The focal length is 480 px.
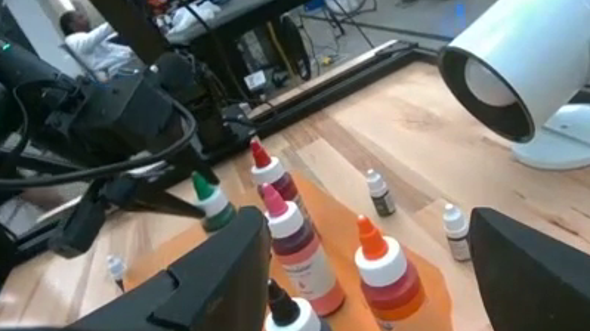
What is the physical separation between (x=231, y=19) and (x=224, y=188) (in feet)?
2.35

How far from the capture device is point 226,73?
1289 millimetres

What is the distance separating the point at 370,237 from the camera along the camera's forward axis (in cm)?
27.1

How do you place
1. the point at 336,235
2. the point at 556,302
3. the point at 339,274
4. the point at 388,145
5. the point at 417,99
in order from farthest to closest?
the point at 417,99 → the point at 388,145 → the point at 336,235 → the point at 339,274 → the point at 556,302

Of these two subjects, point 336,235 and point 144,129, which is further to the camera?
point 336,235

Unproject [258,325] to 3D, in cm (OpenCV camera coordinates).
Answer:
(-0.7, 3.1, 9.4)

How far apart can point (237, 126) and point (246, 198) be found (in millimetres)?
208

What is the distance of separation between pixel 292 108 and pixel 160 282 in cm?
75.7

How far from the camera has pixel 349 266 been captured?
1.416 ft

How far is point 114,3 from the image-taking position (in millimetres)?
582

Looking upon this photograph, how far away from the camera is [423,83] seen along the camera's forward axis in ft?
2.35

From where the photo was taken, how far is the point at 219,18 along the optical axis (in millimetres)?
1286

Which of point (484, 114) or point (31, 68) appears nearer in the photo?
point (31, 68)

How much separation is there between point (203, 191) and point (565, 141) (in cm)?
33.9

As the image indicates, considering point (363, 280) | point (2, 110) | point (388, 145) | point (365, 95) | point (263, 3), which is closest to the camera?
point (363, 280)

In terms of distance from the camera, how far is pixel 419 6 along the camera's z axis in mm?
3903

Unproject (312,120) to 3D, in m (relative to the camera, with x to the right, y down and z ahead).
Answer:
(0.030, -0.073, 0.773)

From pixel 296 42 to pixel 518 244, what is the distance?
2.00 metres

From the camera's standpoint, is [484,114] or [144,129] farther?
[484,114]

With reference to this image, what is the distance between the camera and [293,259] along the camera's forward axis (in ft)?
1.20

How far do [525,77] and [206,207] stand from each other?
0.29m

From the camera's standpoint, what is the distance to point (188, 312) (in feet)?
0.21

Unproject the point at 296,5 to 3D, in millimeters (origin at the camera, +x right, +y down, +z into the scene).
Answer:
(6, -467, 1378)
